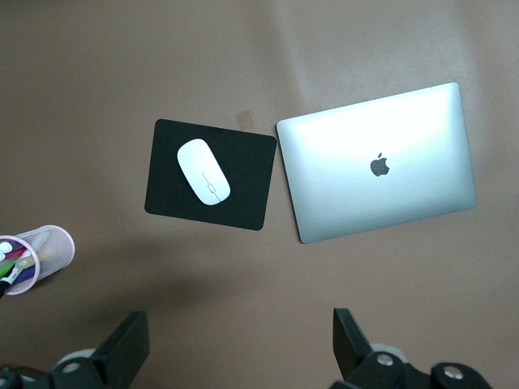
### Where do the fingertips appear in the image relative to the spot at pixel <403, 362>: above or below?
above

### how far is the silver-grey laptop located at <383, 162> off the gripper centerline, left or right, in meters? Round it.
0.21 meters to the right

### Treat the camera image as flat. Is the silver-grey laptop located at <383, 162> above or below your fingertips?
above

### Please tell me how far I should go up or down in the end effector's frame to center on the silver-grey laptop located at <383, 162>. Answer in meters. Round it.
0.09 meters up

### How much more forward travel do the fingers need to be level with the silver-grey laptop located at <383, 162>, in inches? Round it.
14 inches

